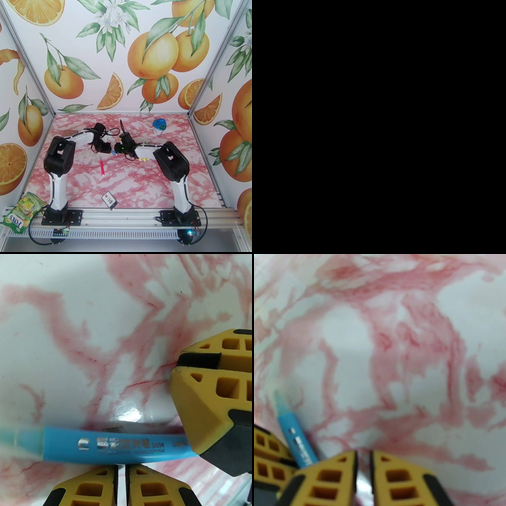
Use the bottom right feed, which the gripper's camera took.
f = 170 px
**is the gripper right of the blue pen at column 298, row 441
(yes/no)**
yes

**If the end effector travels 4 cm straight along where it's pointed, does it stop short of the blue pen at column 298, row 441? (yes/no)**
no

